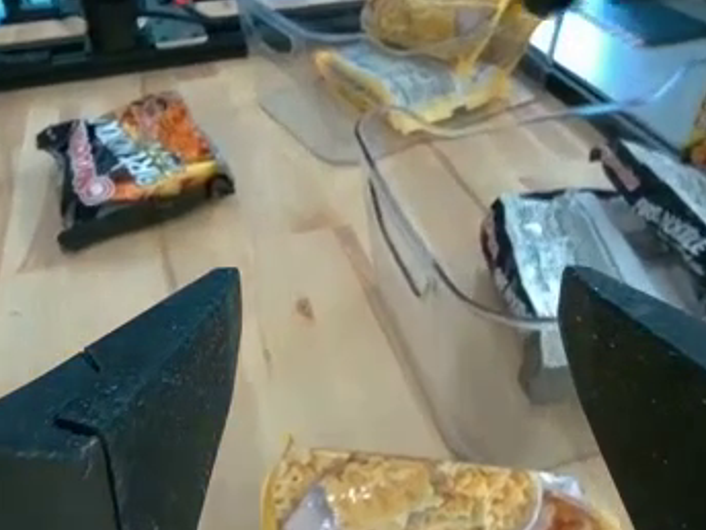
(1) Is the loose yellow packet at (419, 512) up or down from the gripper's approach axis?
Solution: down
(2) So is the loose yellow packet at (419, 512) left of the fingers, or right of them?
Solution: right
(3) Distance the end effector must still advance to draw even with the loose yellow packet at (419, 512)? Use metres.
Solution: 0.092
